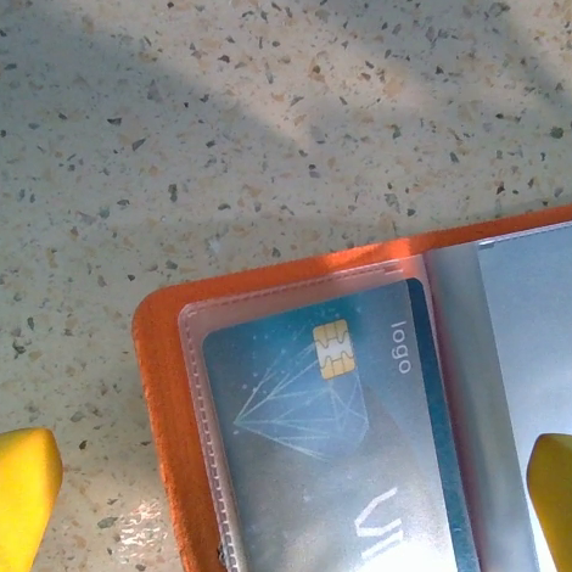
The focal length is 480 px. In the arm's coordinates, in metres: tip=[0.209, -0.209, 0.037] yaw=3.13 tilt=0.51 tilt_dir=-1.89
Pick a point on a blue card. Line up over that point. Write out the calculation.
Blue card: pixel (323, 419)
Where the gripper would land: (289, 451)
Gap right in the picture ≈ 0.008 m
Gap up in the picture ≈ 0.006 m
Picture right, in the arm's axes = (cos(yaw), sin(yaw)) = (cos(3.13), sin(3.13)) = (-1.000, 0.012)
Picture up, in the arm's axes = (-sin(yaw), cos(yaw)) = (-0.012, -1.000)
Move = gap right × picture right + gap up × picture up = 0.008 × (-1.000, 0.012) + 0.006 × (-0.012, -1.000) = (-0.008, -0.006) m
New position = tip + move = (0.209, -0.209) + (-0.008, -0.006) = (0.201, -0.215) m
Distance to move = √((-0.008)² + (-0.006)²) = 0.010 m
Already lined up (within 0.02 m)? 0.010 < 0.02, so yes
